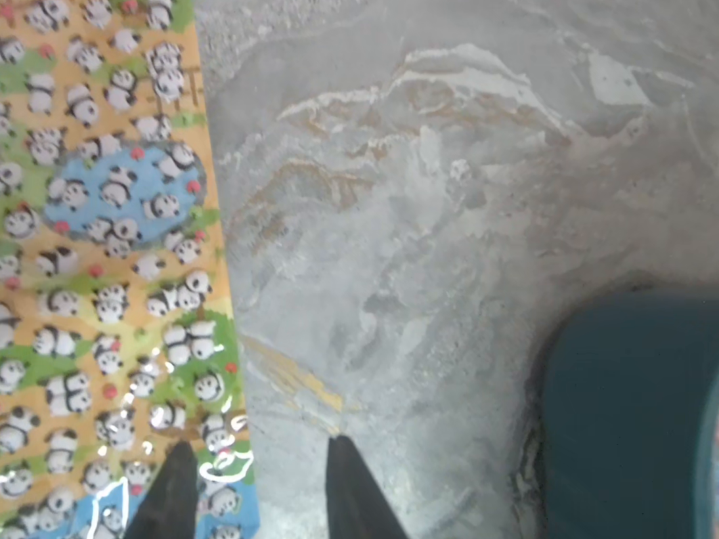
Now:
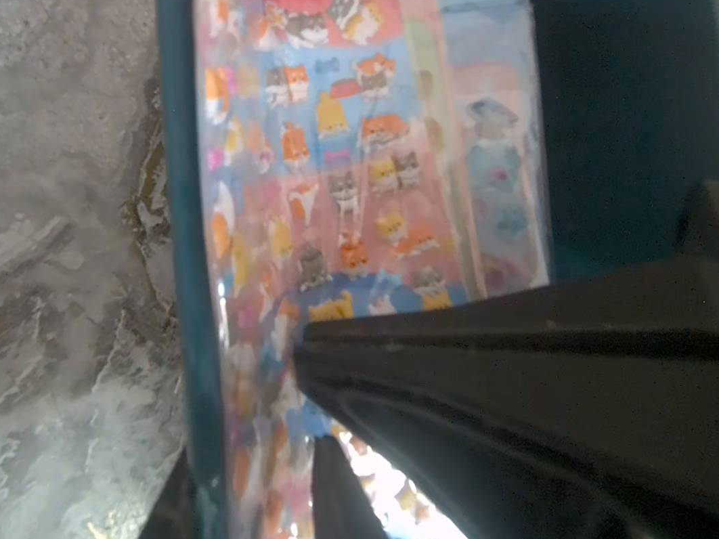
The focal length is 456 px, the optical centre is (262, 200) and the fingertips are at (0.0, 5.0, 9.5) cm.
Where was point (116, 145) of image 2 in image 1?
[506, 430]
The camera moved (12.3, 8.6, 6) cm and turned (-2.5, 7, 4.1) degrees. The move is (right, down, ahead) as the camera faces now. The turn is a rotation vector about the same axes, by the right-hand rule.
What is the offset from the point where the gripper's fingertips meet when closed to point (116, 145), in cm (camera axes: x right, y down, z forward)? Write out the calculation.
In image 1: (506, 430)
Lens distortion: small
With the camera's turn undone = (506, 430) rotated by (2.5, -7, -4.1) degrees = (448, 379)
Parallax in x = 448 - 116 = 332 px
Pixels from centre = 448 - 262 = 186 px
Depth = (focal length × move right - pixels from centre × move ahead) / parallax = (456 × 12.3 - 186 × 6) / 332 = (5608.8 - 1116) / 332 = 4492.8 / 332 = 13.5 cm
Right of the camera = (x - centre x) × depth / focal length = (116 - 262) × 13.5 / 456 = -4.3 cm
Down from the camera = (y - centre y) × depth / focal length = (145 - 200) × 13.5 / 456 = -1.6 cm
From the fingertips = (right, down, depth) - fingertips = (-4.3, -1.6, 13.5) - (0.0, 5.0, 9.5) = (-4.3, -6.6, 4.0) cm
Would the fingertips close on that exact spot? no
